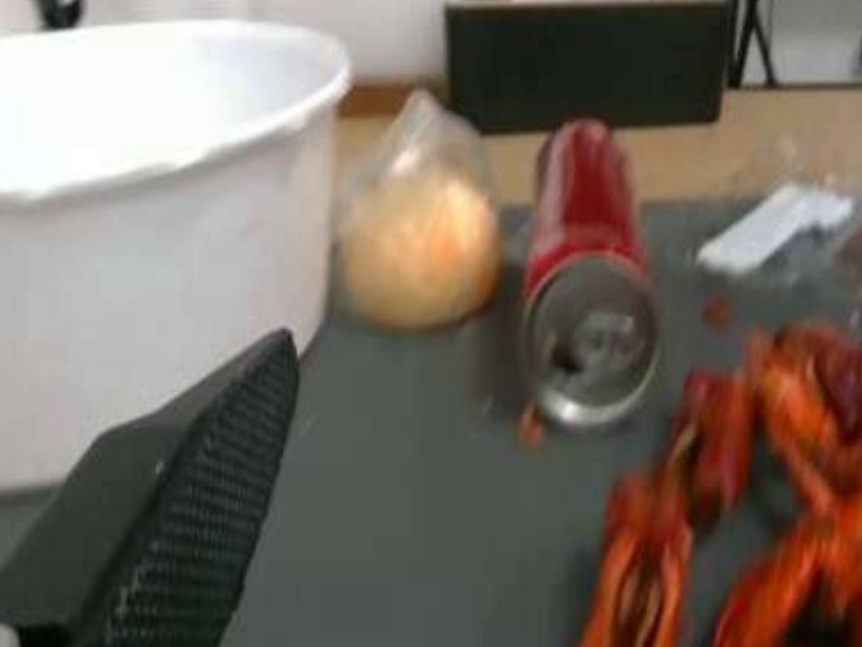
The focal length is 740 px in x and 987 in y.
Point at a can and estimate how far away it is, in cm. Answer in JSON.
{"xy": [591, 278], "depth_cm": 26.6}
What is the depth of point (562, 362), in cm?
27.7
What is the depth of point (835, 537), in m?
0.190
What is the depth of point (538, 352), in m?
0.277
